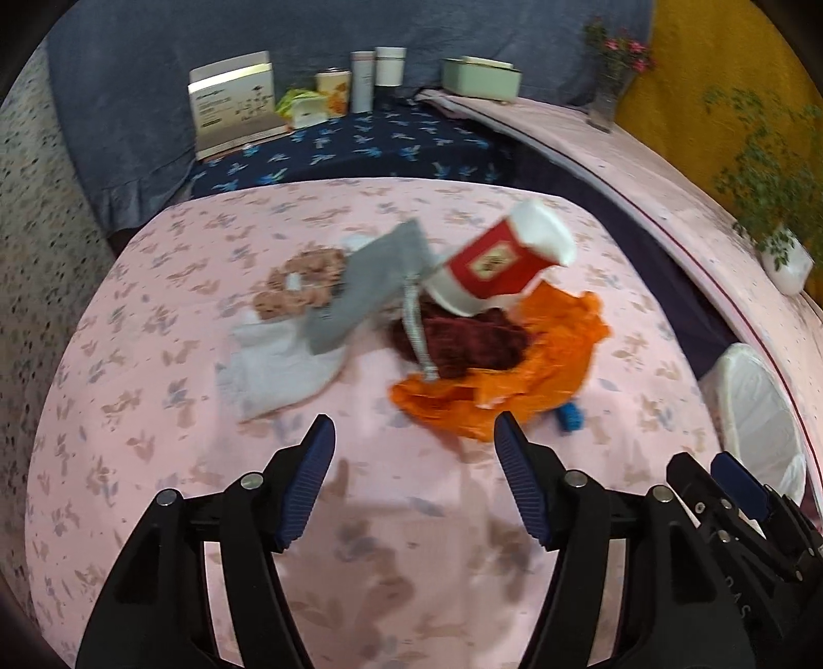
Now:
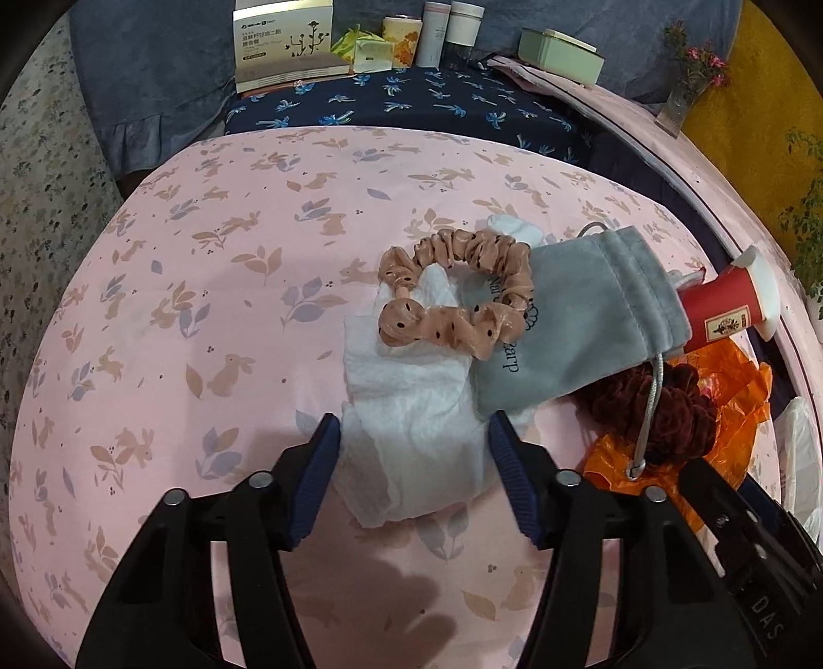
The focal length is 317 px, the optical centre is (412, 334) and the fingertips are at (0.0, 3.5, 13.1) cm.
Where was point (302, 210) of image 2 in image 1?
[234, 254]
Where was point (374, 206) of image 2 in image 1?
[276, 245]
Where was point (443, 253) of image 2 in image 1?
[300, 266]
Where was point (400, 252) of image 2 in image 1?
[277, 270]
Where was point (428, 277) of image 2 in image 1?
[288, 279]
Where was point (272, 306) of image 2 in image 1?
[212, 312]
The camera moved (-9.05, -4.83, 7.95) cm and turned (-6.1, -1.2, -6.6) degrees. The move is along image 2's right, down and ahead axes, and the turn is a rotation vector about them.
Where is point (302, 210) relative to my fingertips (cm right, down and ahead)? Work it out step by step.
Match in image 1: (234, 254)
Lens distortion: too large to triangulate
Estimated depth ~ 19.2 cm
Right of the camera ~ -7.4 cm
Down from the camera ~ -8.3 cm
From the fingertips = (right, down, depth) - fingertips = (-7.4, -8.3, 19.2) - (0.0, 3.5, 13.1) = (-7.4, -11.8, 6.1) cm
If I closed now, would that point be between the fingertips? no
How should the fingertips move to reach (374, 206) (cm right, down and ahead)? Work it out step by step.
Match in image 1: (276, 245)
Lens distortion: too large to triangulate
Estimated depth ~ 19.7 cm
Right of the camera ~ -2.5 cm
Down from the camera ~ -8.5 cm
From the fingertips = (right, down, depth) - fingertips = (-2.5, -8.5, 19.7) - (0.0, 3.5, 13.1) = (-2.5, -12.0, 6.6) cm
If I closed now, would that point be between the fingertips? no
